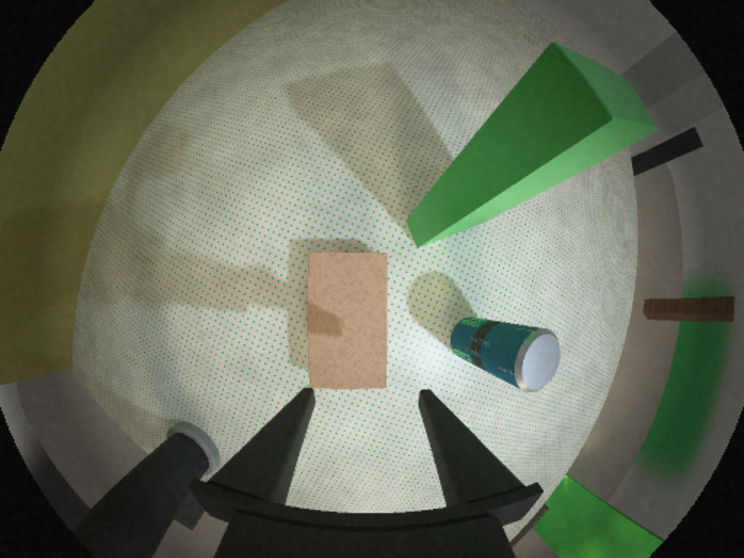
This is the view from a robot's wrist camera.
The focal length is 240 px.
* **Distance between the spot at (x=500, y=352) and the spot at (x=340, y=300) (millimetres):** 148
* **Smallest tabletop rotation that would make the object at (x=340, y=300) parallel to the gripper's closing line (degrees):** 89
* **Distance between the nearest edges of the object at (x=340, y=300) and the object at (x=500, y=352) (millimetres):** 84
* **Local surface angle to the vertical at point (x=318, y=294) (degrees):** 90
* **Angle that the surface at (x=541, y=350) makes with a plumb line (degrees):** 90
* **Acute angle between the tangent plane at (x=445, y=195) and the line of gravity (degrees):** 0
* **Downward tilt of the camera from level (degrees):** 83
